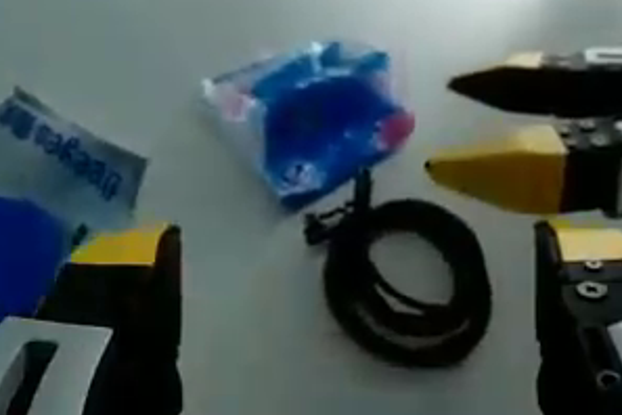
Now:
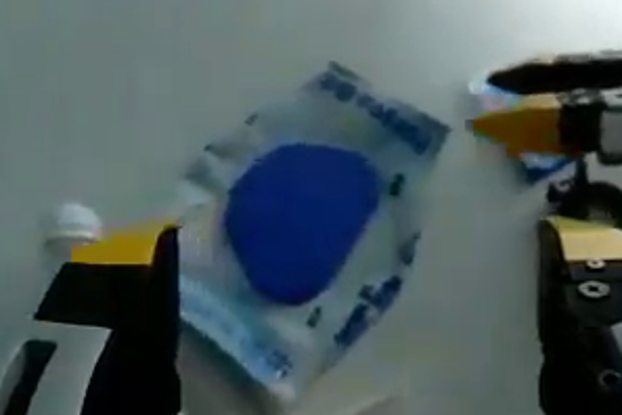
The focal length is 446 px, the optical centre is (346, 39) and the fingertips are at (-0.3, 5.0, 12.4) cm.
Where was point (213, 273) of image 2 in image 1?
out of view
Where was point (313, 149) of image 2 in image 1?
out of view
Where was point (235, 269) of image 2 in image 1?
out of view
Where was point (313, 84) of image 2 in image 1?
out of view
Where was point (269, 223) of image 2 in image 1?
out of view
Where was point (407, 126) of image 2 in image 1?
[91, 162]
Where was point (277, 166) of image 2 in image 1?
out of view
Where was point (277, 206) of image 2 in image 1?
out of view
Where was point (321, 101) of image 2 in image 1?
out of view
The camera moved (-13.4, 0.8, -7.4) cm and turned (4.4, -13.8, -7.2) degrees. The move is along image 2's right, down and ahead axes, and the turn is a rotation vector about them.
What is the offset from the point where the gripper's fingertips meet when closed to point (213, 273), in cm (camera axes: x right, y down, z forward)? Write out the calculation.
Match in image 1: out of view, so can't triangulate
Depth: about 19.3 cm
Right of the camera: about -6.6 cm
Down from the camera: about 11.6 cm
From the fingertips = (right, down, depth) - fingertips = (-6.6, 11.6, 19.3) - (-0.3, 5.0, 12.4) = (-6.3, 6.6, 6.9) cm
Between the fingers? no
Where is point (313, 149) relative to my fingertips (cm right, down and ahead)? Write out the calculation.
Match in image 1: out of view, so can't triangulate
Depth: about 27.2 cm
Right of the camera: about -2.1 cm
Down from the camera: about 6.9 cm
From the fingertips = (right, down, depth) - fingertips = (-2.1, 6.9, 27.2) - (-0.3, 5.0, 12.4) = (-1.8, 1.9, 14.8) cm
Between the fingers? no
